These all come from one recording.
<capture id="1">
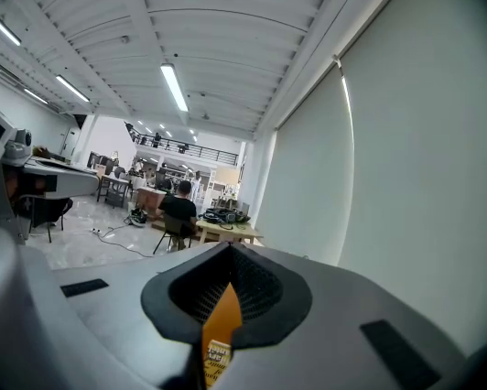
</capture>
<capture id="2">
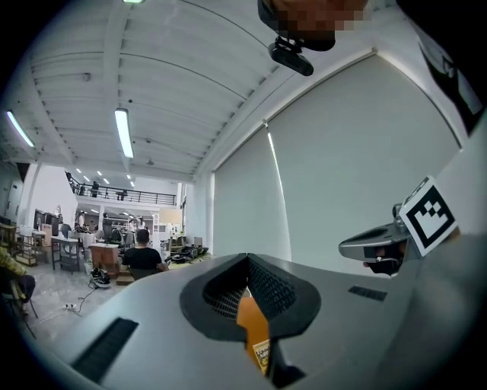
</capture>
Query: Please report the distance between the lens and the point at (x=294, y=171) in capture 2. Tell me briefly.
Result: Roughly 1.11 m from the viewpoint.
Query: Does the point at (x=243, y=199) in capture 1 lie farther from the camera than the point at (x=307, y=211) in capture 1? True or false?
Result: True
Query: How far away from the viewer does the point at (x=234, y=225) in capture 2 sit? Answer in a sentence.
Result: That's 1.83 m.
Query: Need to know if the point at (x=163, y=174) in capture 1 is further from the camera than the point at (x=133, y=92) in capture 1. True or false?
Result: True
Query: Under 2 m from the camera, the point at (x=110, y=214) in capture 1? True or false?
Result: False
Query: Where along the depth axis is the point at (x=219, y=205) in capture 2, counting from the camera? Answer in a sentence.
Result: It's roughly 2.28 m from the lens.
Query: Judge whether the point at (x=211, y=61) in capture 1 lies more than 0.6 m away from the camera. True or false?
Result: True
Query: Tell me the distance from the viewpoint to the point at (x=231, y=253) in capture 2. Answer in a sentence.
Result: The depth is 1.81 m.
